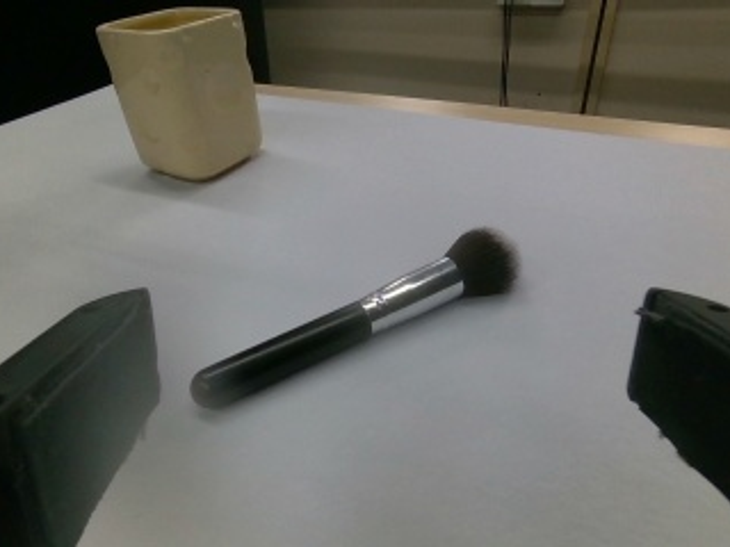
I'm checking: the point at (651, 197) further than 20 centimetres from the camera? Yes
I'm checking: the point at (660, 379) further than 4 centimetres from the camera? Yes
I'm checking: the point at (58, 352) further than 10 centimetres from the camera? No
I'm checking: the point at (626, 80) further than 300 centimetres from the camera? No
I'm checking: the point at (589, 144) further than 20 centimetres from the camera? Yes
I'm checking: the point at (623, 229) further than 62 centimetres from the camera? No
